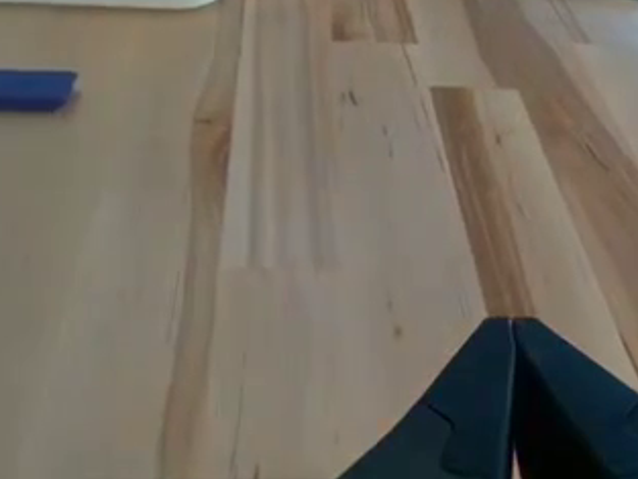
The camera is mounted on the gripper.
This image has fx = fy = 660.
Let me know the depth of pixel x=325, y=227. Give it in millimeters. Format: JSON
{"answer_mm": 246}
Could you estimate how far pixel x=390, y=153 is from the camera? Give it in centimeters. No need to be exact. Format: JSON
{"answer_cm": 28}
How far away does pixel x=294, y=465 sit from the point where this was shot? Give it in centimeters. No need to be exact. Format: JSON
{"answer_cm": 18}
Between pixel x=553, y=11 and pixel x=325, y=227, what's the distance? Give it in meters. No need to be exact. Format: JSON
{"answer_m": 0.23}
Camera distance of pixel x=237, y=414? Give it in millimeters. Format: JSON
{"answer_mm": 194}
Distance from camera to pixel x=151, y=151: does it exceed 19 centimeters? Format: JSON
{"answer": true}
